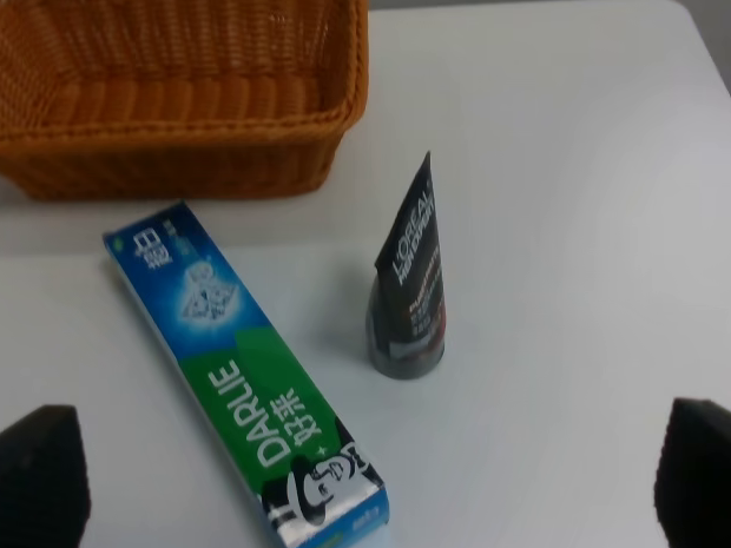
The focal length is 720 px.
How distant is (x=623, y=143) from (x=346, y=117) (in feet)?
0.767

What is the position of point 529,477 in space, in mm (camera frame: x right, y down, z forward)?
(91, 113, 399)

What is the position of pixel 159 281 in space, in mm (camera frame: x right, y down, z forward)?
(-124, 4, 436)

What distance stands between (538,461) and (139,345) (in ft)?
0.823

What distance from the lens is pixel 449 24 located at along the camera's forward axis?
0.647 m

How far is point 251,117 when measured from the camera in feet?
1.835

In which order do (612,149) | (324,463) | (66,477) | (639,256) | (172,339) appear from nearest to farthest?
(66,477)
(324,463)
(172,339)
(639,256)
(612,149)

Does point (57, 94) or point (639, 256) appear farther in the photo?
point (57, 94)

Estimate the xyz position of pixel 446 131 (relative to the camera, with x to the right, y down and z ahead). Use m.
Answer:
(0.063, -0.112, 0.565)

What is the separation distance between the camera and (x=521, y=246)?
0.495 m

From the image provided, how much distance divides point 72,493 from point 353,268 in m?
0.378

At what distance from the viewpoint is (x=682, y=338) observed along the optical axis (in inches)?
17.68

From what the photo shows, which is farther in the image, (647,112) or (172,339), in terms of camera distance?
(647,112)

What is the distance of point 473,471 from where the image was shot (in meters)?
0.401

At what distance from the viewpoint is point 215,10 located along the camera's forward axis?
56.1cm

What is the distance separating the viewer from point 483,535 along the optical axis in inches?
15.01

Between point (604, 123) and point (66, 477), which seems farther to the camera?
point (604, 123)

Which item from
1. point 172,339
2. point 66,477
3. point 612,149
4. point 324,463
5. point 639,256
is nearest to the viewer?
point 66,477

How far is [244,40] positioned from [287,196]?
14.3 cm

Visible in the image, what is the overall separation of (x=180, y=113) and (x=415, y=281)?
0.963 ft

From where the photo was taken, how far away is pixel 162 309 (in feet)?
1.390

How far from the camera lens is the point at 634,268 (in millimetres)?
482

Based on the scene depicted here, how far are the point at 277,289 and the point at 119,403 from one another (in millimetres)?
120
